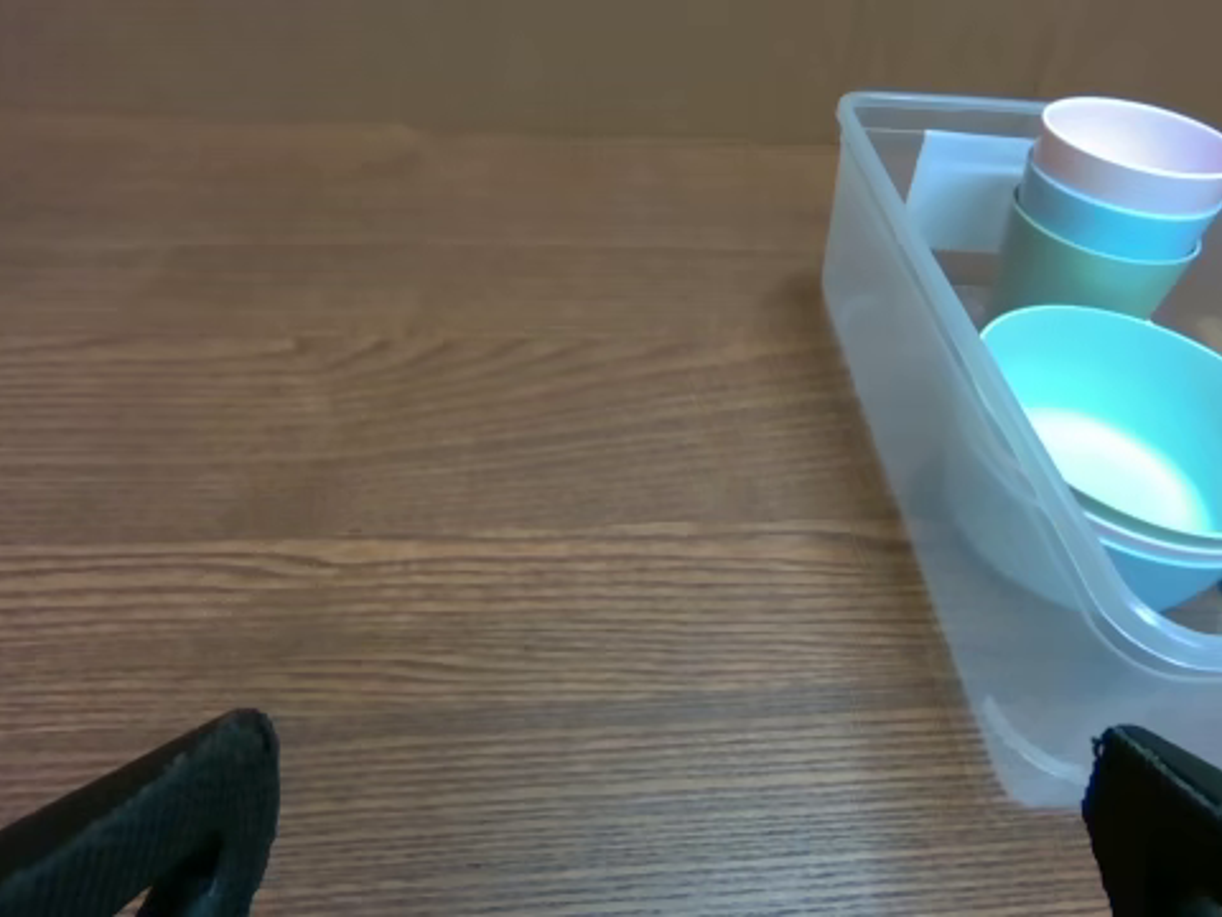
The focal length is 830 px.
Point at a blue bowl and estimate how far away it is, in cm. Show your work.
Location: (1113, 230)
Endpoints: (1018, 197), (1199, 238)
Apparent size = √((1199 - 1018)² + (238 - 197)²) = 186 px
Physical size ≈ 7.1 cm
Distance from the camera = focal length · physical size / apparent size = 830 · 7.1 / 186 = 31.7 cm
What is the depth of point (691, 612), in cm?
28.4
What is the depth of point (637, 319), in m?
0.41
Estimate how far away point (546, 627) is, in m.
0.27
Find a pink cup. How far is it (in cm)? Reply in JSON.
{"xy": [1126, 151], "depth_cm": 32.2}
